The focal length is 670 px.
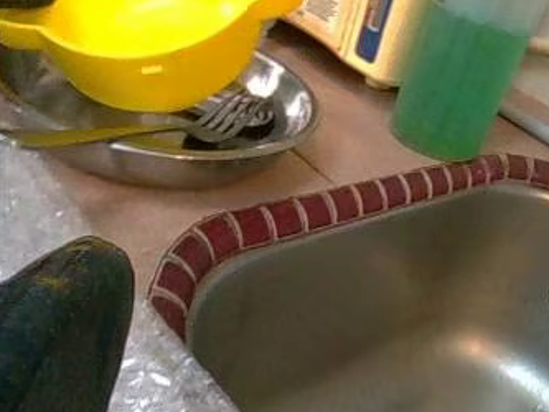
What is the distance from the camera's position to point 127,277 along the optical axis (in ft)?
0.32

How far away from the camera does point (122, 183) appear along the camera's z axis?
0.963 feet

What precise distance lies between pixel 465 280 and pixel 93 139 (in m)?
0.27

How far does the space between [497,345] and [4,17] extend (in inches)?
14.37

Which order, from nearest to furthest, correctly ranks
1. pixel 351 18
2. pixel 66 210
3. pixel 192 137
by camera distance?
1. pixel 66 210
2. pixel 192 137
3. pixel 351 18

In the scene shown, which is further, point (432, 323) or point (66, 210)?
point (432, 323)

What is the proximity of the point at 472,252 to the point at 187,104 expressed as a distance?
0.714ft

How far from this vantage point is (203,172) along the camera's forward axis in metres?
0.29

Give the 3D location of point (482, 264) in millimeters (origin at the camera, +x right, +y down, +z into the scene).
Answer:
(137, 39, 428)

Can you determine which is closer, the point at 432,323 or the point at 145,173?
the point at 145,173

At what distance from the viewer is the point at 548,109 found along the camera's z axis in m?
0.51

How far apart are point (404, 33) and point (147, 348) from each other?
279mm

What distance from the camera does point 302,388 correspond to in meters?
0.39

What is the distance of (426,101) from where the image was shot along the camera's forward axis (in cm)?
38.2

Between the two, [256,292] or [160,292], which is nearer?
[160,292]

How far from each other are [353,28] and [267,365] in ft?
0.71

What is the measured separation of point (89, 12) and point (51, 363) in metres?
0.29

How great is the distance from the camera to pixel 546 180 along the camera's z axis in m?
0.42

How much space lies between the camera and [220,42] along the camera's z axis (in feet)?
0.93

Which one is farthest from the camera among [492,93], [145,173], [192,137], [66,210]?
[492,93]

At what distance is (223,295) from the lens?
28.8cm

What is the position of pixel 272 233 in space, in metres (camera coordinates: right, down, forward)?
(-0.001, 0.013, 0.304)

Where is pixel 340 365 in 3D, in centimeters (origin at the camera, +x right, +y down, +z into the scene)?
(4.1, 9.9, 40.4)
